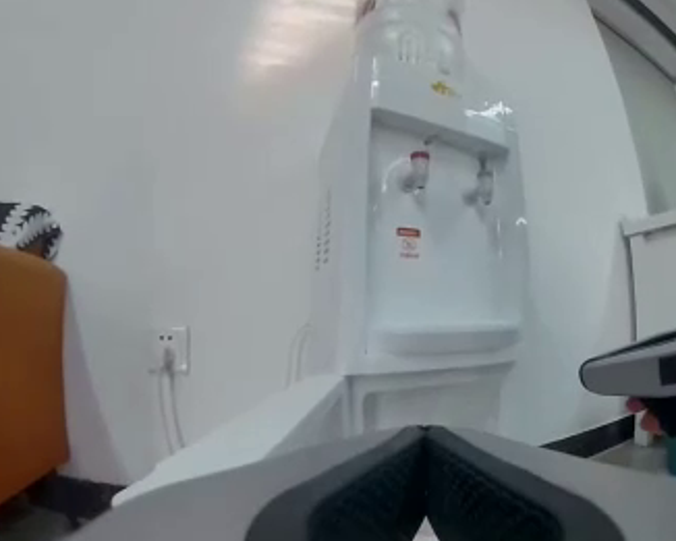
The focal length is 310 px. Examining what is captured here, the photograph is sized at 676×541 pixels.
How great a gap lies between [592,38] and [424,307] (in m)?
1.725

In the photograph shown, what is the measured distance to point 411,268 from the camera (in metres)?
0.407

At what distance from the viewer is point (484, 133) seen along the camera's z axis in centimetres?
42.8

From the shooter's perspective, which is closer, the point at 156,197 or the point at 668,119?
the point at 156,197

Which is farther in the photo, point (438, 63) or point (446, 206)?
point (438, 63)

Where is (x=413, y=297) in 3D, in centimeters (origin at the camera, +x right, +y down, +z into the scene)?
(9.8, 3.6, 40.0)

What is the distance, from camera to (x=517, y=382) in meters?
0.677

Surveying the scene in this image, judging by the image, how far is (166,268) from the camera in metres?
0.620

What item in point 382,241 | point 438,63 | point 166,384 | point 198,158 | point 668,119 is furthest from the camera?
point 668,119

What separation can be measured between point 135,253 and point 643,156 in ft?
7.265

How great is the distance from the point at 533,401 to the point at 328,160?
0.762 metres

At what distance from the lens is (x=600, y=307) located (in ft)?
2.454

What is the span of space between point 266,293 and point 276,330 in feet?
0.249

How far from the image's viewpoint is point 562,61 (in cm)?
90.5

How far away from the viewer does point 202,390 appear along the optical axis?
592 mm

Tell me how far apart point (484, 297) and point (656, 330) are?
2.838 feet

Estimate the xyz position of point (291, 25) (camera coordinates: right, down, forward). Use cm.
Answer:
(-15.8, -65.3, 74.4)

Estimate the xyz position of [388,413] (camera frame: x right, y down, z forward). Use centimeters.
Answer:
(6.2, 19.5, 39.9)

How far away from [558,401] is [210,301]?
2.961ft

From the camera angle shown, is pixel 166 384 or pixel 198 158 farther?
pixel 198 158

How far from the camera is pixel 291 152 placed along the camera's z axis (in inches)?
27.04

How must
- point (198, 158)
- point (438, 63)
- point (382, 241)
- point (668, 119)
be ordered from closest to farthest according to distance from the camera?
point (382, 241), point (438, 63), point (198, 158), point (668, 119)

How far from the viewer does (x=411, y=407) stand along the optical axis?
407 millimetres
